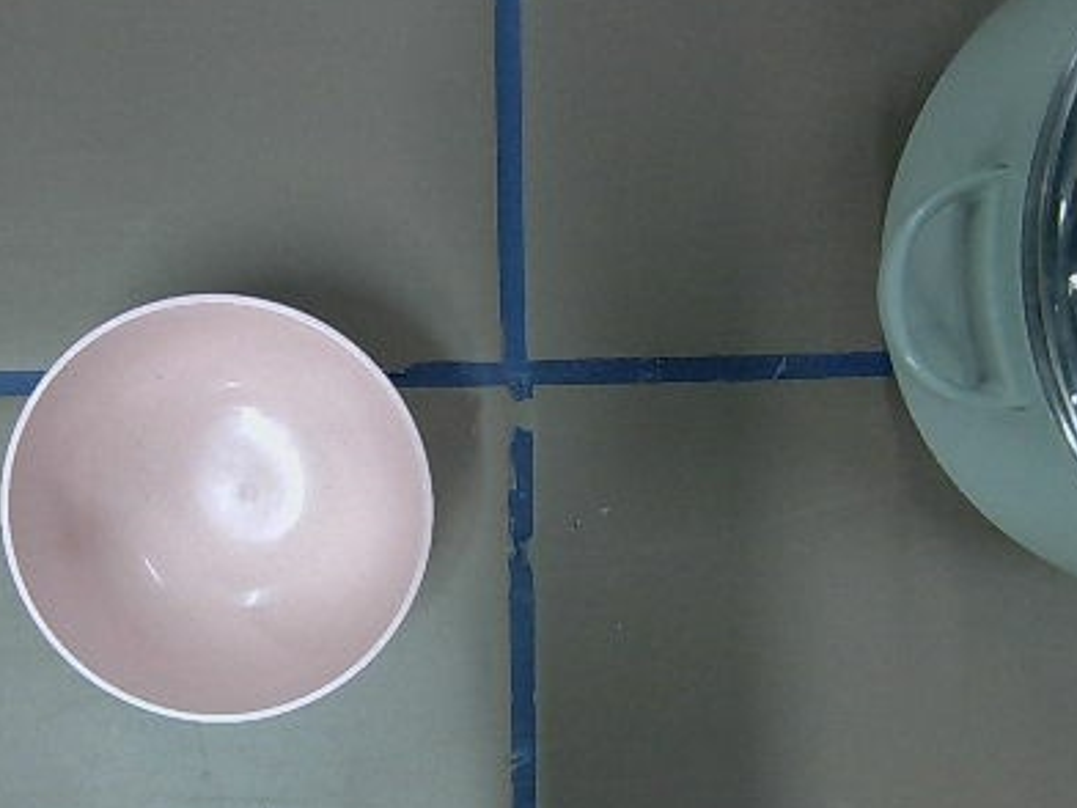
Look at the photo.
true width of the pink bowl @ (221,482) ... 15cm
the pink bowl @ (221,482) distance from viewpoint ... 50cm
